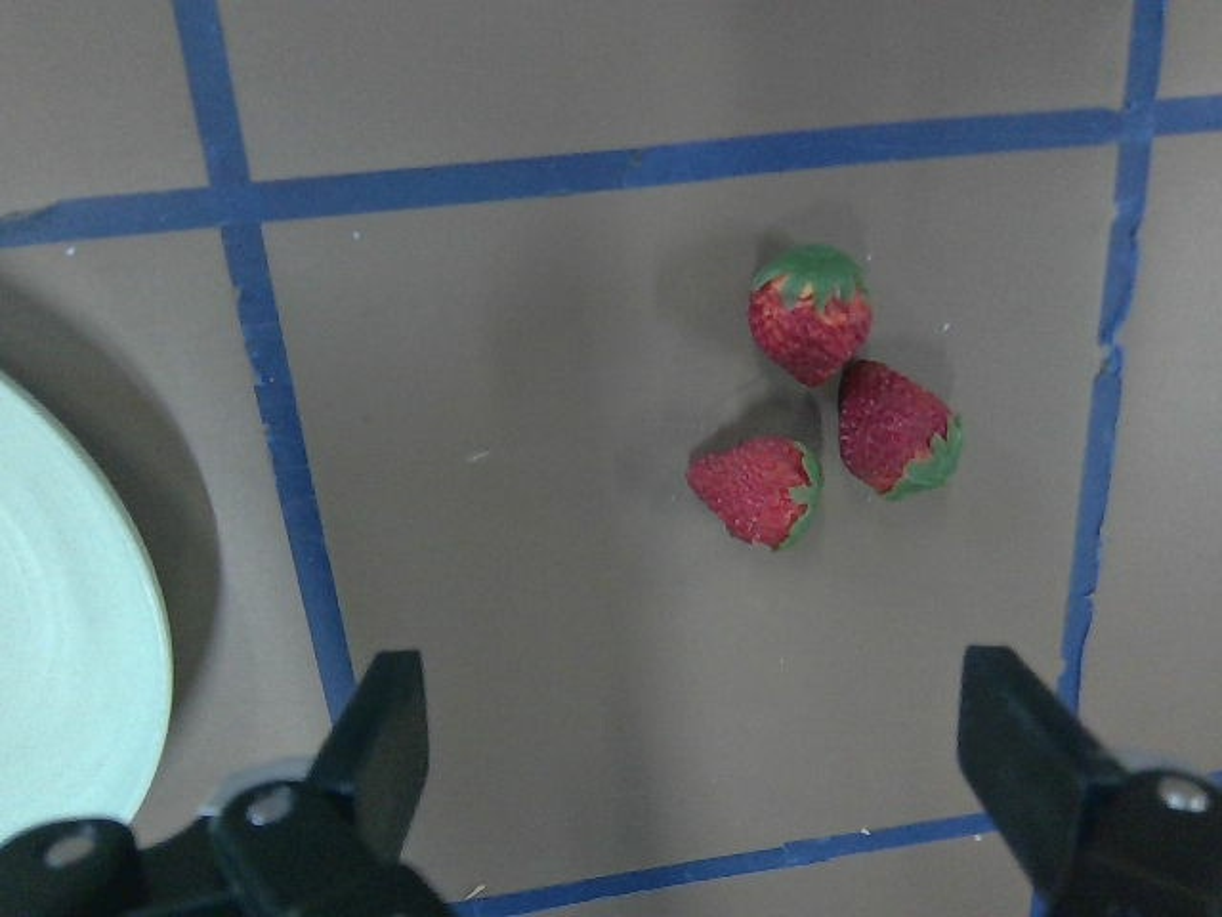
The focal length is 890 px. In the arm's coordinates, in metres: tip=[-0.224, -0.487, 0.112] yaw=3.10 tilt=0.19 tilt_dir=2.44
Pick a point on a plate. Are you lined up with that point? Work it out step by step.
Plate: at (86, 669)
Going straight down, the gripper lands at: (619, 479)
Error right in the picture ≈ -0.147 m
Error up in the picture ≈ -0.039 m
Picture right, in the arm's axes = (cos(yaw), sin(yaw)) = (cos(3.10), sin(3.10)) = (-0.999, 0.042)
Picture up, in the arm's axes = (-sin(yaw), cos(yaw)) = (-0.042, -0.999)
Move = error right × picture right + error up × picture up = -0.147 × (-0.999, 0.042) + (-0.039) × (-0.042, -0.999) = (0.148, 0.033) m
Goal = tip + move = (-0.224, -0.487) + (0.148, 0.033) = (-0.076, -0.454) m
Distance to move = √(0.148² + 0.033²) = 0.152 m
Lined up (within 0.02 m)? 0.152 ≥ 0.02, so no
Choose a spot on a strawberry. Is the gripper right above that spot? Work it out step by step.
Strawberry: at (902, 438)
Going straight down, the gripper lands at: (619, 479)
Error right in the picture ≈ 0.071 m
Error up in the picture ≈ 0.016 m
Picture right, in the arm's axes = (cos(yaw), sin(yaw)) = (cos(3.10), sin(3.10)) = (-0.999, 0.042)
Picture up, in the arm's axes = (-sin(yaw), cos(yaw)) = (-0.042, -0.999)
Move = error right × picture right + error up × picture up = 0.071 × (-0.999, 0.042) + 0.016 × (-0.042, -0.999) = (-0.072, -0.013) m
Goal = tip + move = (-0.224, -0.487) + (-0.072, -0.013) = (-0.296, -0.500) m
Distance to move = √((-0.072)² + (-0.013)²) = 0.073 m
Lined up (within 0.02 m)? 0.073 ≥ 0.02, so no
